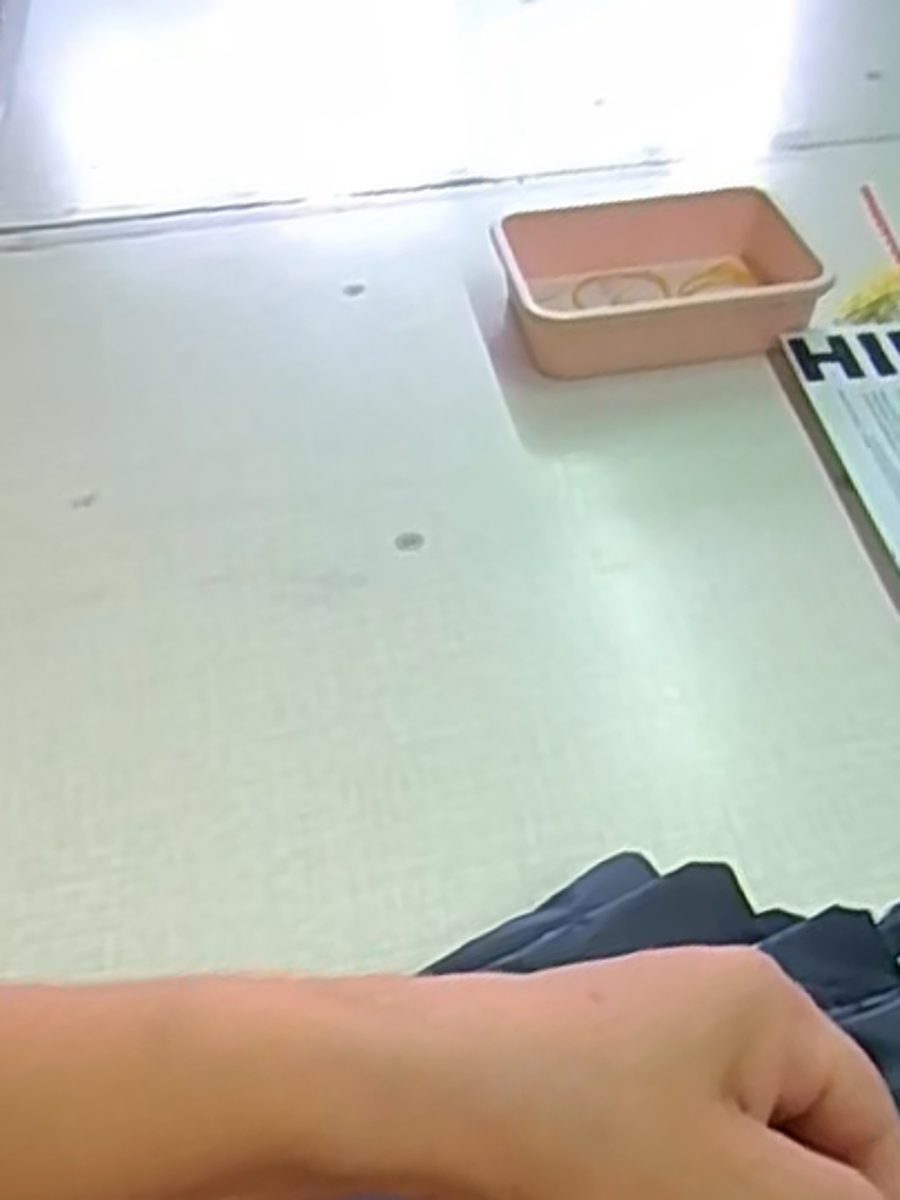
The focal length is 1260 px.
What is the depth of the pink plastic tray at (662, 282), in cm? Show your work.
Opposite edges: (511, 316), (832, 275)
Physical size ≈ 18.9 cm
Apparent size = √((832 - 511)² + (316 - 275)²) = 324 px
Distance from the camera = focal length × physical size / apparent size = 1260 × 18.9 / 324 = 73.5 cm
